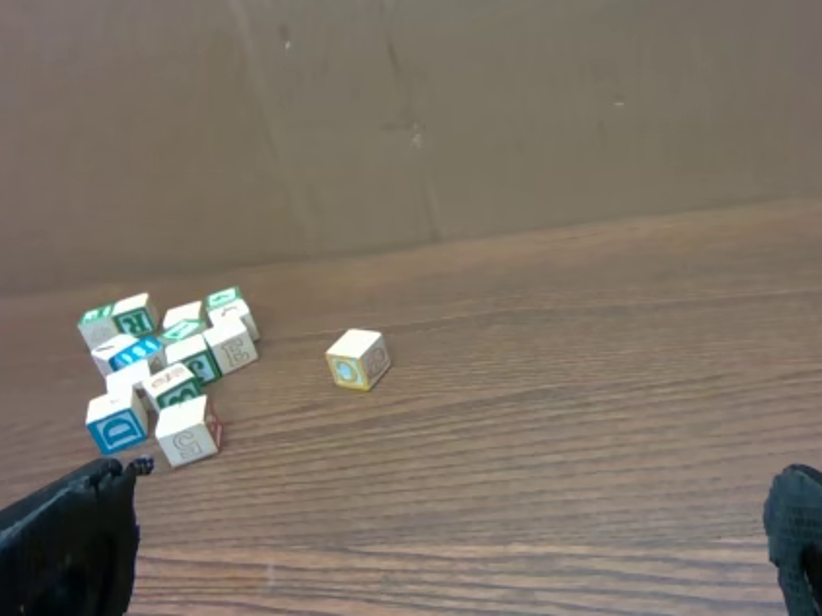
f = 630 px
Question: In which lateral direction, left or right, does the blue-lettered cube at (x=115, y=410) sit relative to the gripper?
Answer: left

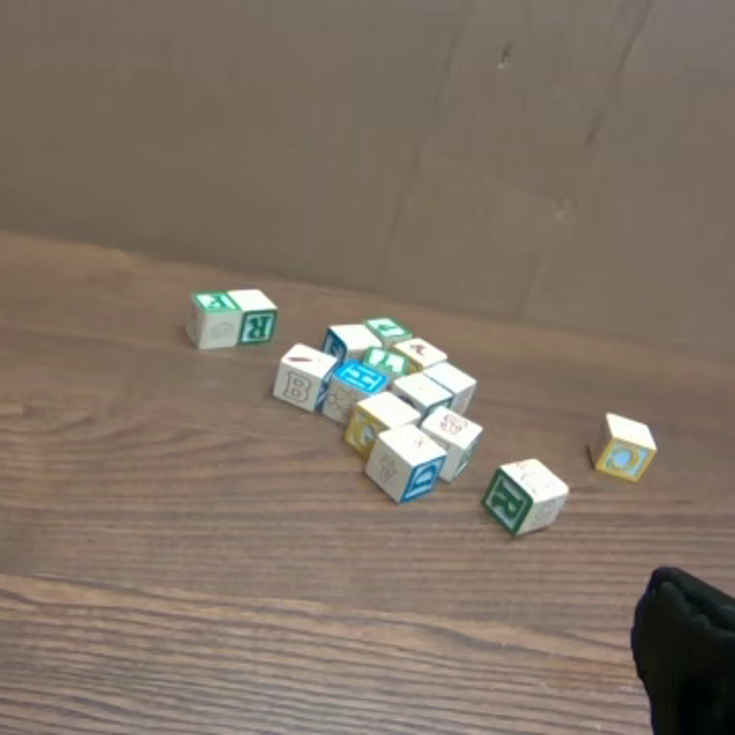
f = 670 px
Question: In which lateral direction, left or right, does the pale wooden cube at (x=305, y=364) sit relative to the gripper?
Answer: right

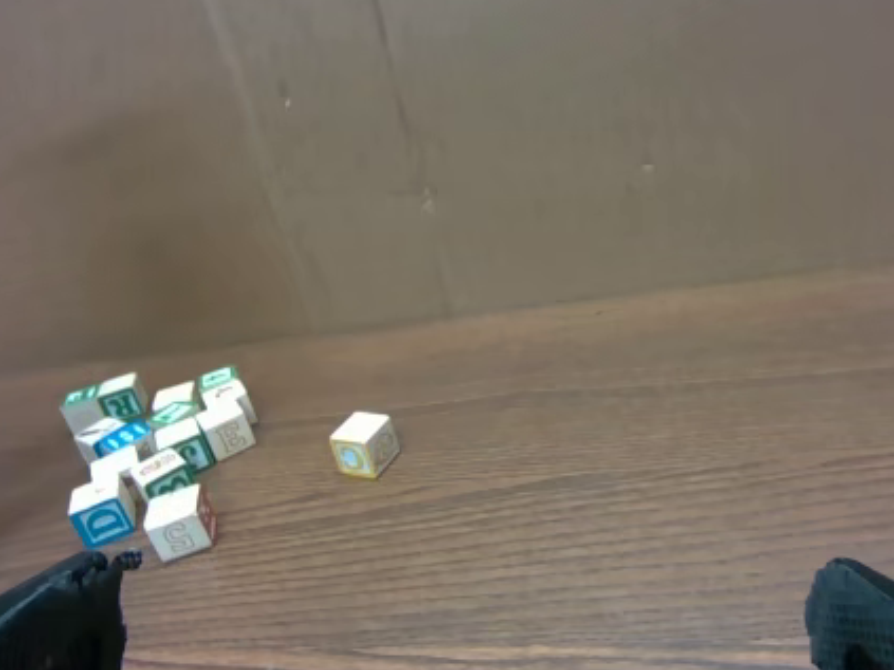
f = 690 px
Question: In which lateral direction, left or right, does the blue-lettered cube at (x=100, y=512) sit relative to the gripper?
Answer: left

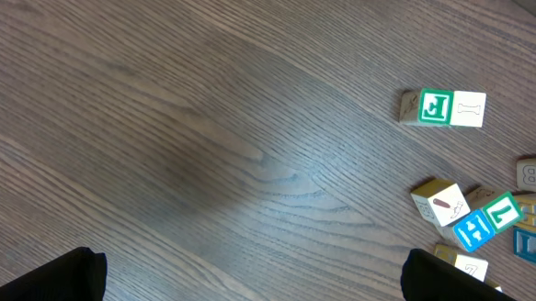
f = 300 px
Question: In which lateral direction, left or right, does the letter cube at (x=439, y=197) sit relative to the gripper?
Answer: right

